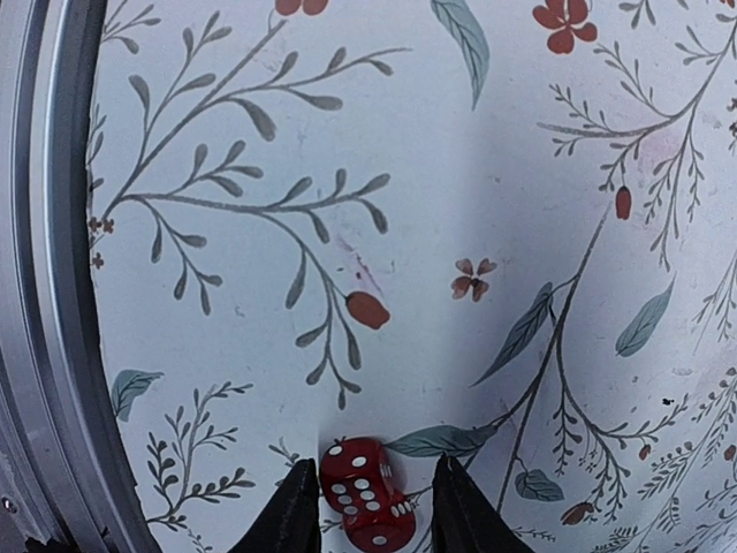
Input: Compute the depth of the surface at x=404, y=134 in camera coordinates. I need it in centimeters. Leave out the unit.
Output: 8.2
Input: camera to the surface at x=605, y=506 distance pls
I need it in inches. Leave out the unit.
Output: 4.3
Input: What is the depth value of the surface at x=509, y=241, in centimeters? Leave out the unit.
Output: 8.7
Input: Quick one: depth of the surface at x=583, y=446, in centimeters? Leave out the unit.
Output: 10.1
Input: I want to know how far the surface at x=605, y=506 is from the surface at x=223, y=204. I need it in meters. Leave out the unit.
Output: 0.158
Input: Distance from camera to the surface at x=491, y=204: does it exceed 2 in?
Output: yep
